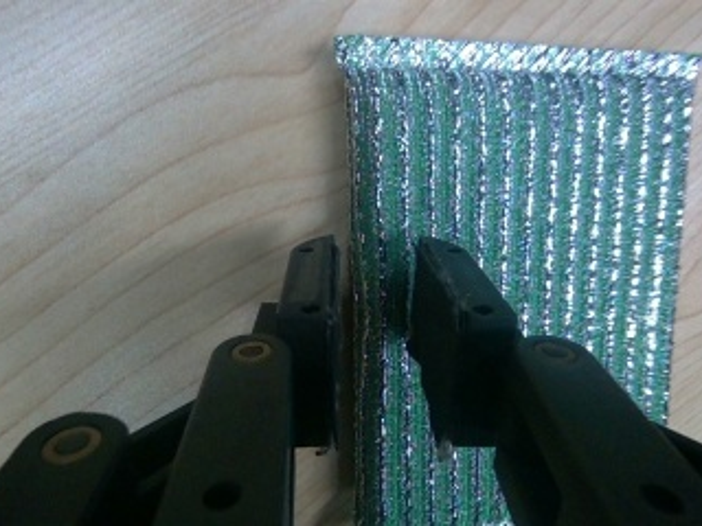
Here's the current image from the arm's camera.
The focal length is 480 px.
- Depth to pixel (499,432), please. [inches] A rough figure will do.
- That's 3 inches.
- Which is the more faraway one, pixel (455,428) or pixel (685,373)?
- Pixel (685,373) is deeper.
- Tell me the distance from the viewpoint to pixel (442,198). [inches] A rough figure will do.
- Depth: 4 inches.
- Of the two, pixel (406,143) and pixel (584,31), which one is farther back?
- My answer is pixel (584,31).
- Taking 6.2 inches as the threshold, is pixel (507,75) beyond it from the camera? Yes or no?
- no
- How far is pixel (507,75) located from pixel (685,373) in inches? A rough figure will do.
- Straight line: 4 inches.
